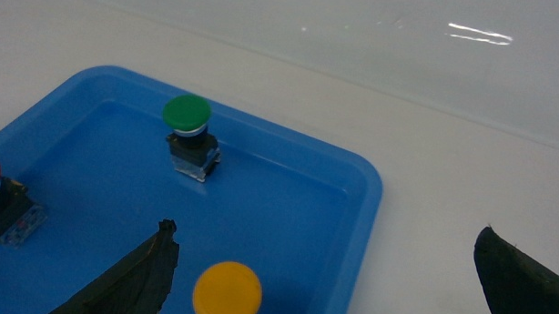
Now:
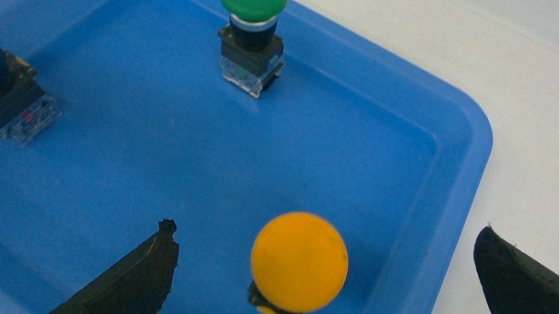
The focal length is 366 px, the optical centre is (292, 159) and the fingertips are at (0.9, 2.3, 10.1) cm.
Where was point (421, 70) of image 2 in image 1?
[324, 143]
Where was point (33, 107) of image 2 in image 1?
[25, 216]
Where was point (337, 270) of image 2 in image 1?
[253, 297]
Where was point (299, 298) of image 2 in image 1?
out of view
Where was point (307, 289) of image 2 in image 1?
out of view
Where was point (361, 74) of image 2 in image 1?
[282, 151]
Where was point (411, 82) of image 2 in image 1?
[318, 153]
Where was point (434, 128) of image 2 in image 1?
[343, 185]
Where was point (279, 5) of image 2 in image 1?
[207, 116]
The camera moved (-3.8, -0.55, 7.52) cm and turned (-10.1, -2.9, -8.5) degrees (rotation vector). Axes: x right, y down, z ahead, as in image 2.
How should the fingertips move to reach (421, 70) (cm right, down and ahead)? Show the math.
Match in image 1: (324, 143)
Lens distortion: small
Corrected for the turn = (324, 143) rotated by (10.1, 2.9, 8.5) degrees = (351, 84)
Shift in x = 351 - 421 = -70 px
Pixels from centre = 351 - 292 = 59 px
Depth = (focal length * move right - pixels from centre * move ahead) / shift = (366 * (-3.8) - 59 * 7.52) / (-70) = (-1390.8 - 443.68) / (-70) = -1834.48 / (-70) = 26.2 cm
Right of the camera = (x - centre x) * depth / focal length = (421 - 292) * 26.2 / 366 = 9.2 cm
Down from the camera = (y - centre y) * depth / focal length = (70 - 159) * 26.2 / 366 = -6.4 cm
From the fingertips = (right, down, depth) - fingertips = (9.2, -6.4, 26.2) - (0.9, 2.3, 10.1) = (8.3, -8.7, 16.1) cm
Is that point where the fingertips would close? no
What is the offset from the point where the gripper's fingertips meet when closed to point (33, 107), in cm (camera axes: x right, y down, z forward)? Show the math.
Match in image 1: (25, 216)
Lens distortion: small
Corrected for the turn = (25, 216) rotated by (10.1, 2.9, 8.5) degrees = (52, 113)
Shift in x = 52 - 33 = 19 px
Pixels from centre = 52 - 292 = -240 px
Depth = (focal length * move right - pixels from centre * move ahead) / shift = (366 * (-3.8) - (-240) * 7.52) / 19 = (-1390.8 - (-1804.8)) / 19 = 414 / 19 = 21.8 cm
Right of the camera = (x - centre x) * depth / focal length = (33 - 292) * 21.8 / 366 = -15.4 cm
Down from the camera = (y - centre y) * depth / focal length = (107 - 159) * 21.8 / 366 = -3.1 cm
From the fingertips = (right, down, depth) - fingertips = (-15.4, -3.1, 21.8) - (0.9, 2.3, 10.1) = (-16.3, -5.4, 11.7) cm
Is that point where the fingertips would close? no
